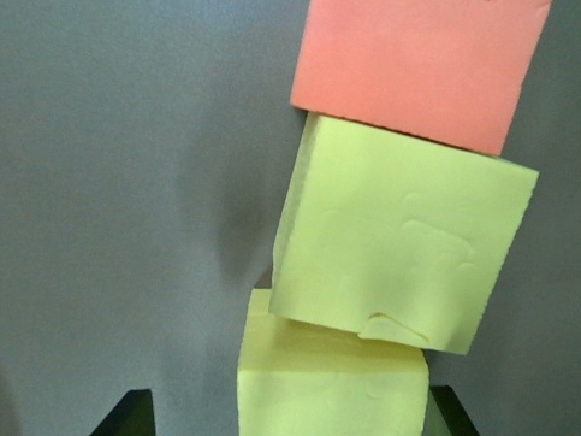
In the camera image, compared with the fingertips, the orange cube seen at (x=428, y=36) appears higher.
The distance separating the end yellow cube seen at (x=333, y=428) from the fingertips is 1 in.
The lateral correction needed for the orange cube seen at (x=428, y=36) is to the right.
